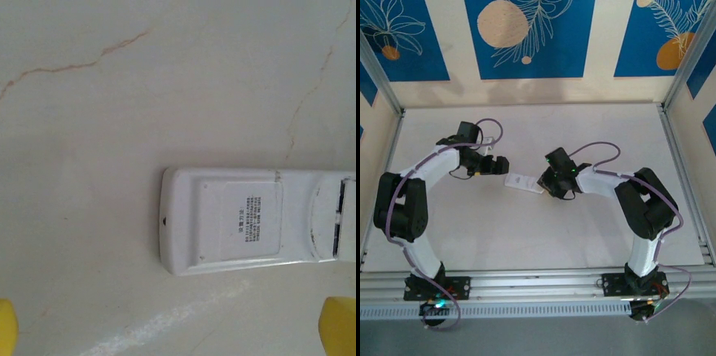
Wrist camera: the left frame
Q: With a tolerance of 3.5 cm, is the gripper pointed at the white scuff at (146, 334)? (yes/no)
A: no
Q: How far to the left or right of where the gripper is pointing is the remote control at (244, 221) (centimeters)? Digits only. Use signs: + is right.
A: 4.0
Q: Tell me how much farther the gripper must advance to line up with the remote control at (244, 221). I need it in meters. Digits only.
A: 0.075
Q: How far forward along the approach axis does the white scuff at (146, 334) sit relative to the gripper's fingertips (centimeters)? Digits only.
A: 5.2
